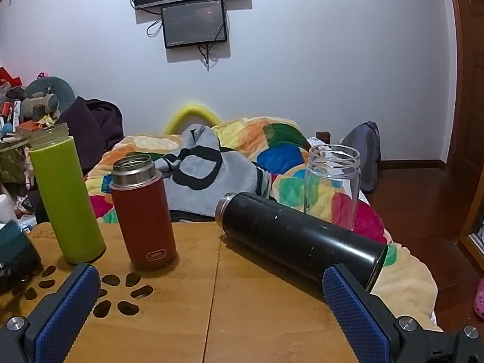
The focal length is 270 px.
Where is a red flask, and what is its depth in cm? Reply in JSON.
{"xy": [137, 187], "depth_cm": 26.3}
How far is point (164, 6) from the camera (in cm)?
139.0
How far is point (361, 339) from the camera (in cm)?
7.0
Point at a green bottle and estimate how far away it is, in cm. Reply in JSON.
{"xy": [53, 150], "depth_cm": 26.5}
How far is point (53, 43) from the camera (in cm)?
155.1
